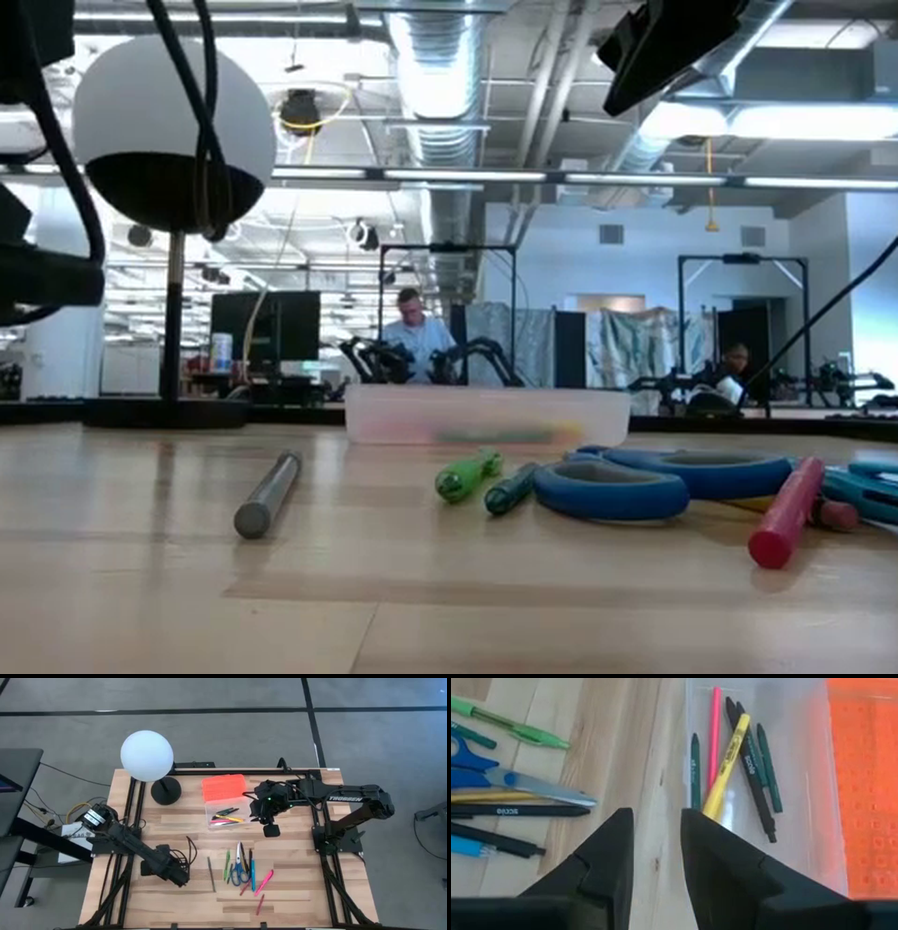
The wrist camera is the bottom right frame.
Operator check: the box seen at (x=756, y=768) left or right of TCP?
Right.
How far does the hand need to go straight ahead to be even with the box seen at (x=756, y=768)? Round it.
Around 23 cm.
